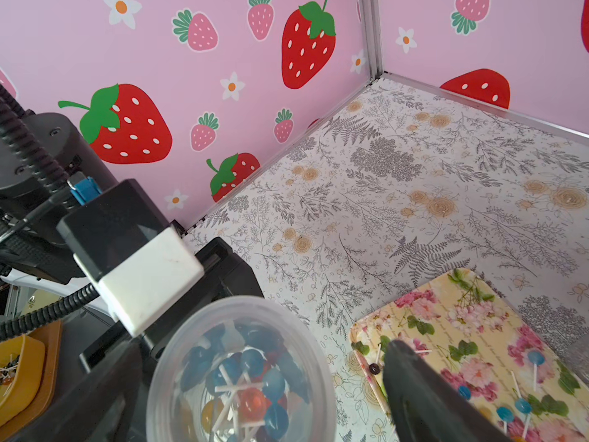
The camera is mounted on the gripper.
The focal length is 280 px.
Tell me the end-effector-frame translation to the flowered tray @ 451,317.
28.2 cm right, 24.0 cm down, 23.7 cm forward

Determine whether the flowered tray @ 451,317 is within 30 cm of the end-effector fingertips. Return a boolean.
False

